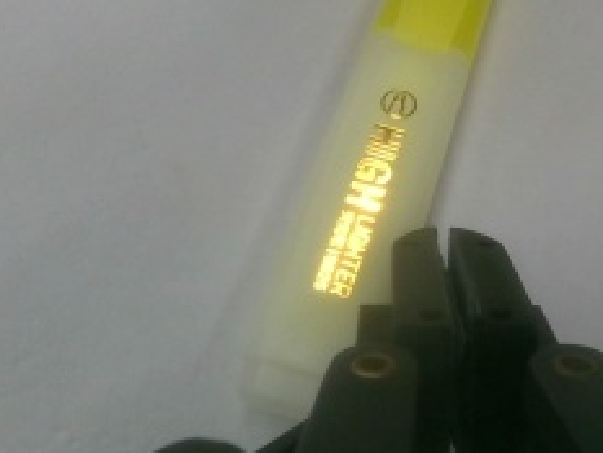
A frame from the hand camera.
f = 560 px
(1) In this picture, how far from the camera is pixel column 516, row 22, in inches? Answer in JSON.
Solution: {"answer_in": 5.6}
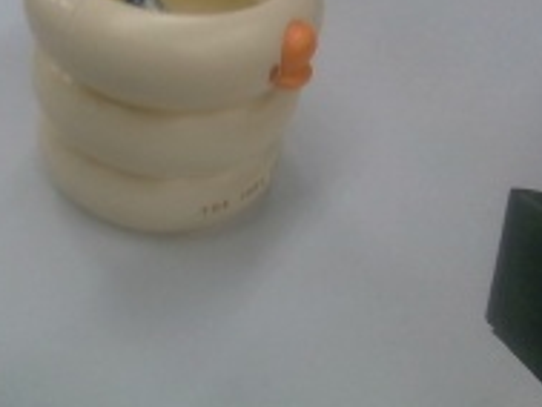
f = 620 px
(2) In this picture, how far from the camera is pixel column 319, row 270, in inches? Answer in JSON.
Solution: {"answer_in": 10.1}
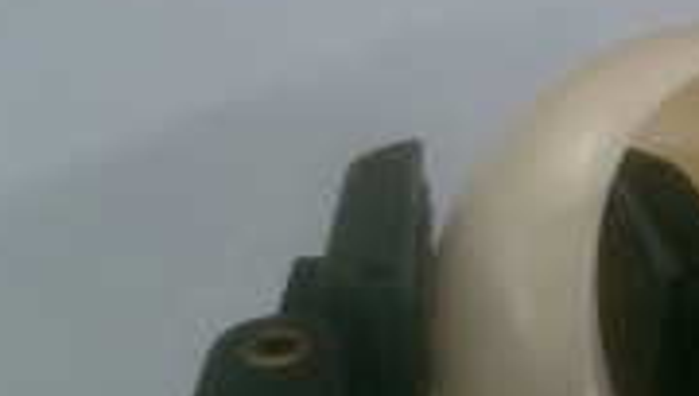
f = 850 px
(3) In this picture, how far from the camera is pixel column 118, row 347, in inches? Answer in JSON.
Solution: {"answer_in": 6.9}
